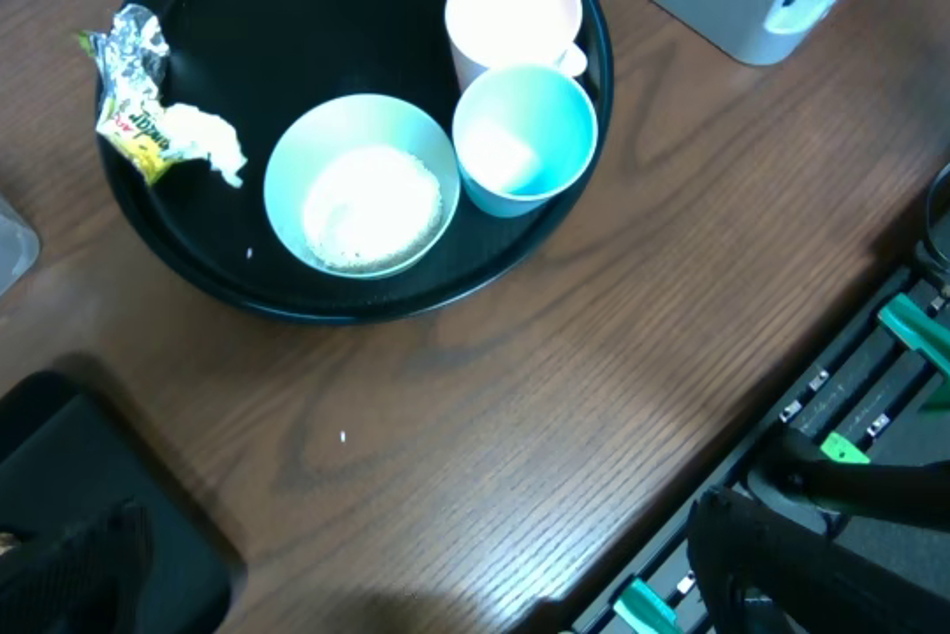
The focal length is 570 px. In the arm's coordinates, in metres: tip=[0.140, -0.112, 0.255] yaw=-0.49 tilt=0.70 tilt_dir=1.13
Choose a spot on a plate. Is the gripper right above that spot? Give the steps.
Plate: pixel (270, 58)
Going straight down, the gripper lands at: (435, 475)
Error right in the image ~ -0.122 m
Error up in the image ~ 0.295 m
Image right, in the arm's axes = (cos(yaw), sin(yaw)) = (cos(-0.49), sin(-0.49)) = (0.882, -0.471)
Image up, in the arm's axes = (-sin(yaw), cos(yaw)) = (0.471, 0.882)
Move = error right * image right + error up * image up = -0.122 * (0.882, -0.471) + 0.295 * (0.471, 0.882) = (0.031, 0.318) m
Goal = tip + move = (0.140, -0.112) + (0.031, 0.318) = (0.171, 0.206) m
Length of the move = sqrt(0.031**2 + 0.318**2) = 0.320 m
Lined up (within 0.02 m)? 0.320 >= 0.02, so no
